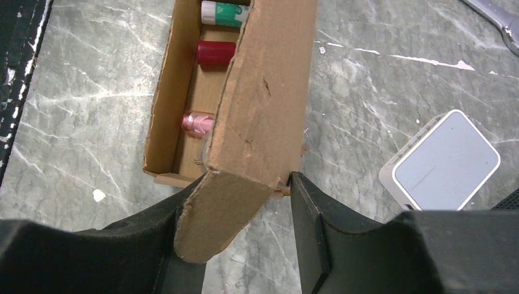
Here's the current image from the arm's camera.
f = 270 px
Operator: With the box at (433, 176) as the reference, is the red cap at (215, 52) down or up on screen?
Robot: up
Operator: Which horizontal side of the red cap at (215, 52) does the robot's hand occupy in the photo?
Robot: right
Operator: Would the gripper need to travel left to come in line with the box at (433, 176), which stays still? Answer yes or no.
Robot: No.
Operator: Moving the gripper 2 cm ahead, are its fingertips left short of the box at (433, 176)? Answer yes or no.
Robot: Yes.
